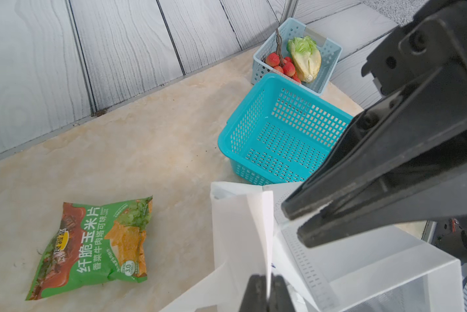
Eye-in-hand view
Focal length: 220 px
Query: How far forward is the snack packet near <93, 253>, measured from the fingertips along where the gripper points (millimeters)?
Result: 163
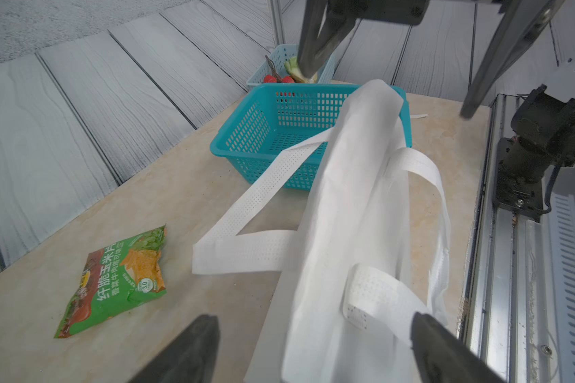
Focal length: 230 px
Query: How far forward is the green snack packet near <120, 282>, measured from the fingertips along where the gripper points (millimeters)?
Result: 173
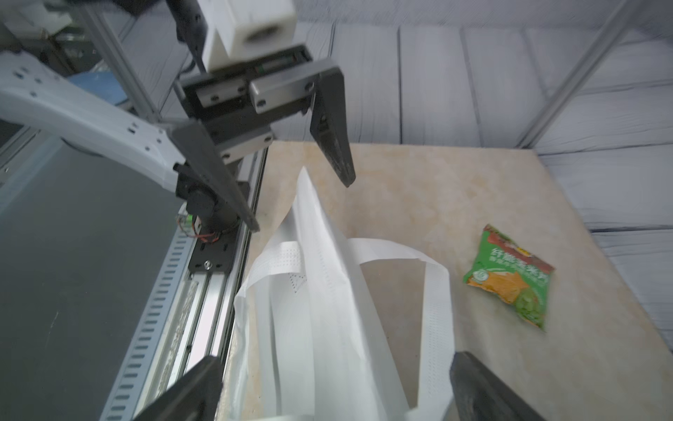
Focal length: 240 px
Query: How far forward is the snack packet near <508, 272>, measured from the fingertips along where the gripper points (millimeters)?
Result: 252
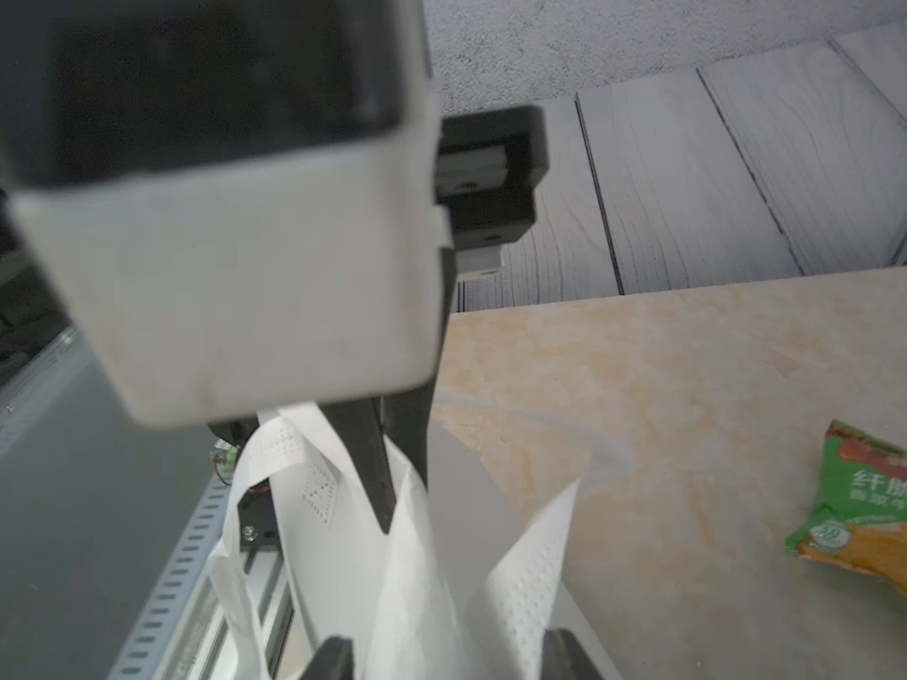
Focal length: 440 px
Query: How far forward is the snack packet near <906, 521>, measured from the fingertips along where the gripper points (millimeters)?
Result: 161
